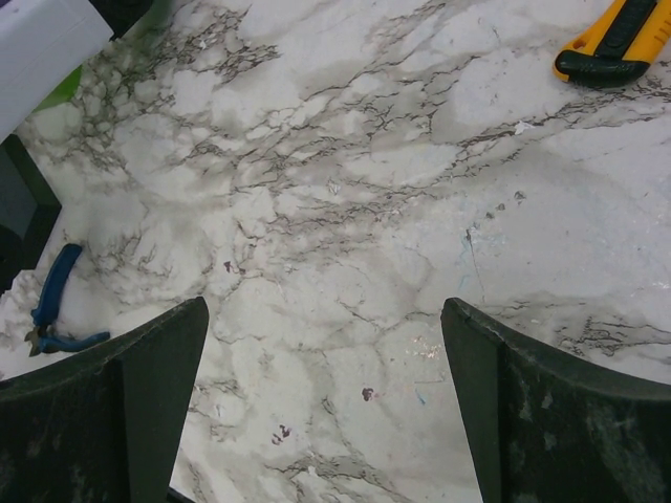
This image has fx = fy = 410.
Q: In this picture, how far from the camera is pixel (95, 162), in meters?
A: 0.441 m
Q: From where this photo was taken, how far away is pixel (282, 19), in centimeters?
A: 31.3 cm
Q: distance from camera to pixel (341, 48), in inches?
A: 11.2 in
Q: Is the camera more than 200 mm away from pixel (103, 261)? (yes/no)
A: yes
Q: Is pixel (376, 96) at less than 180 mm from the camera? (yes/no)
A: no
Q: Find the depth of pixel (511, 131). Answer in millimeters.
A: 228 mm
